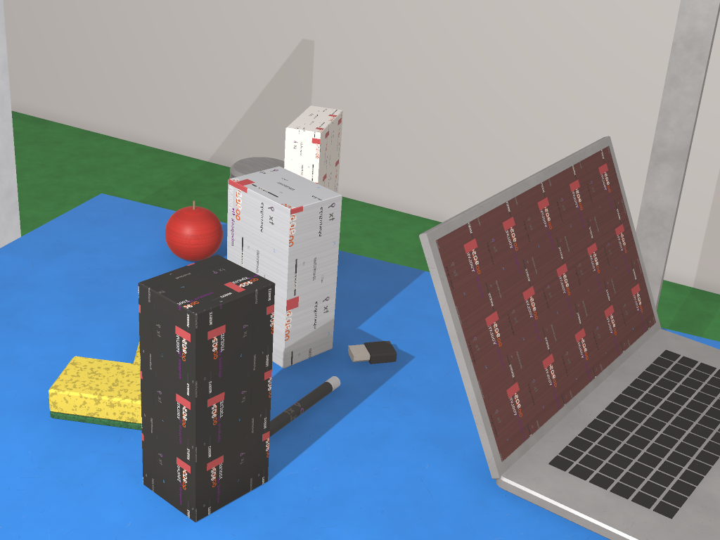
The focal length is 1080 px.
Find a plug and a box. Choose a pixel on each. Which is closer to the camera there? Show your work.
Plug: at (373, 352), depth ≈ 108.0 cm
Box: at (205, 383), depth ≈ 79.8 cm
Compare the depths: 79.8 < 108.0
Answer: box
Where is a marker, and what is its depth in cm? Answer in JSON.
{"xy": [303, 404], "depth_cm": 98.9}
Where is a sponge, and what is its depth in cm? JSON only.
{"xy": [98, 393], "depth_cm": 94.7}
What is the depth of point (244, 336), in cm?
81.3
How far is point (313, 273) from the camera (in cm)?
104.1
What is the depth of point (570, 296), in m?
1.030
